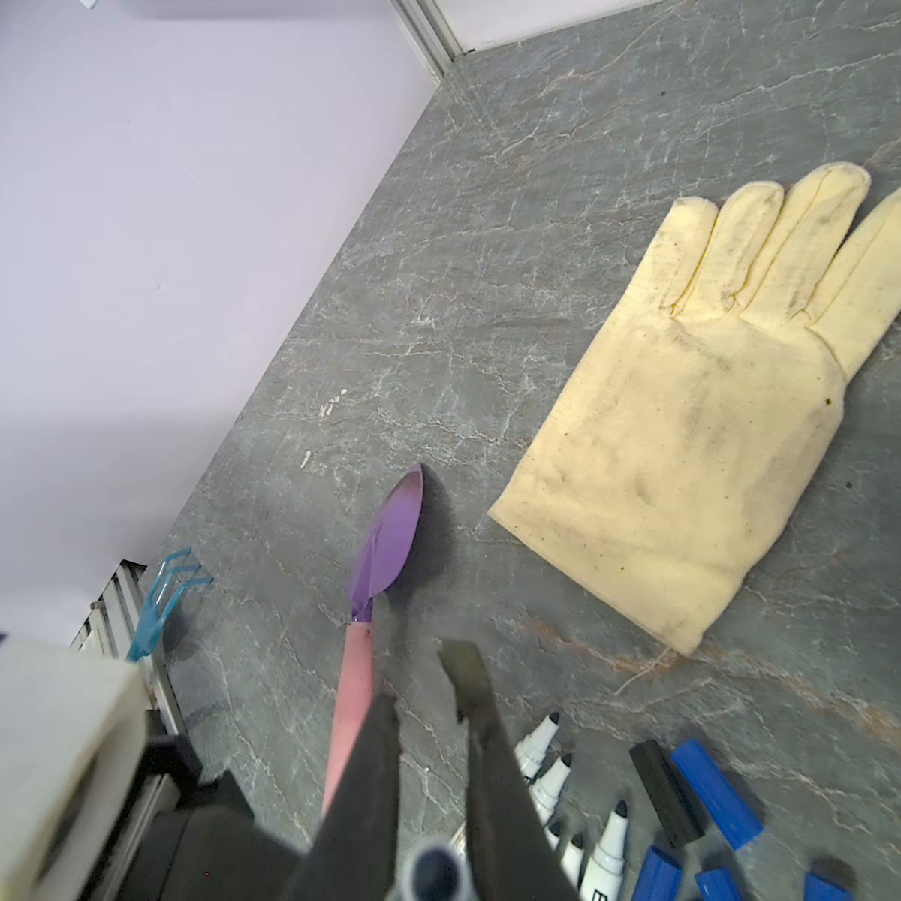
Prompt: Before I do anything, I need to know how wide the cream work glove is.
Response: 13.5cm

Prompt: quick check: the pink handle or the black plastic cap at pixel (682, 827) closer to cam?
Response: The black plastic cap

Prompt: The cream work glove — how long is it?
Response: 24.4cm

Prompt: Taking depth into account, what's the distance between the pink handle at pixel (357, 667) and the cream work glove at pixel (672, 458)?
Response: 21.3cm

